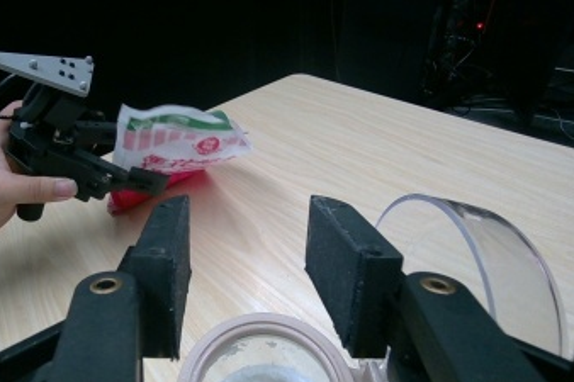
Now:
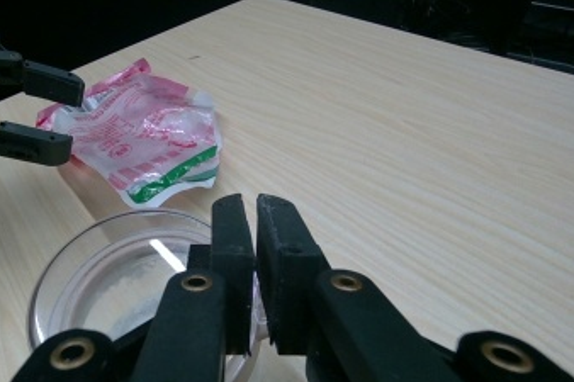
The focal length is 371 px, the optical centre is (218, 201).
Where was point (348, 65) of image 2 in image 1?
[389, 144]
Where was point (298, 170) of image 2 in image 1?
hidden
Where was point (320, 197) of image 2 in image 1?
hidden
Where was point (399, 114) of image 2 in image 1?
[443, 193]
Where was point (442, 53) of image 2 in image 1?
[477, 134]
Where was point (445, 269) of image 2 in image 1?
hidden
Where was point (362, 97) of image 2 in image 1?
[405, 176]
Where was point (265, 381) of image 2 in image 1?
out of view
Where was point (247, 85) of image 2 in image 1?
[295, 162]
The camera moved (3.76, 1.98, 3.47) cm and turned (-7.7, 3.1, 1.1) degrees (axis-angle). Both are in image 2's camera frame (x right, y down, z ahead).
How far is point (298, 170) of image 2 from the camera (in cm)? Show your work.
Same point in image 1: hidden, so can't triangulate
Estimated depth ≈ 31.3 cm
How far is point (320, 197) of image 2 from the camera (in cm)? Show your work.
Same point in image 1: hidden, so can't triangulate
Estimated depth ≈ 28.9 cm
